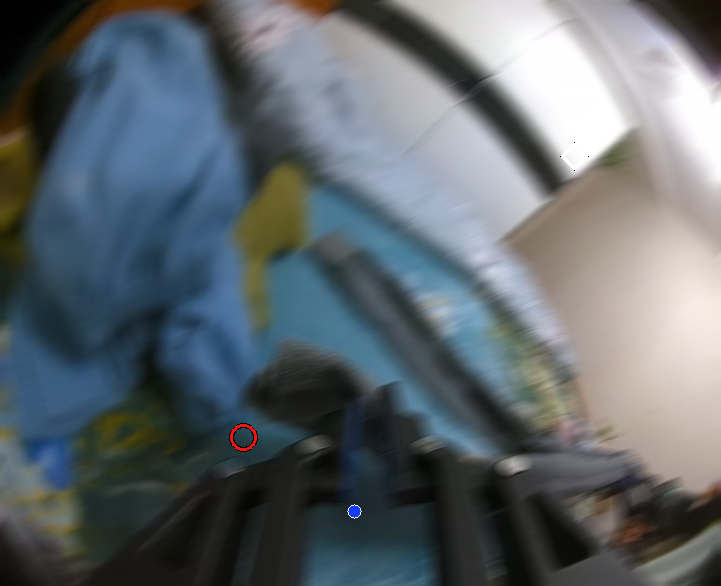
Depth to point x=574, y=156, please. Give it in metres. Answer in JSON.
{"estimate_m": 1.363}
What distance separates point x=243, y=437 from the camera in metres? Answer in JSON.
{"estimate_m": 0.198}
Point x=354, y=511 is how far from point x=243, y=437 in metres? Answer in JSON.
{"estimate_m": 0.124}
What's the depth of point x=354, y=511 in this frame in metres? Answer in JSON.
{"estimate_m": 0.214}
